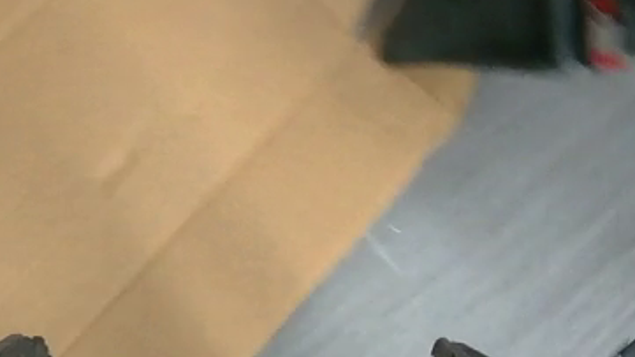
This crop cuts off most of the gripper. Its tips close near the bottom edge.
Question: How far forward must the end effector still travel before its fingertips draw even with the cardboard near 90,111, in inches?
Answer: Approx. 4.6 in.

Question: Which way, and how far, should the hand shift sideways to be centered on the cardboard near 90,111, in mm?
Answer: Left: 54 mm.

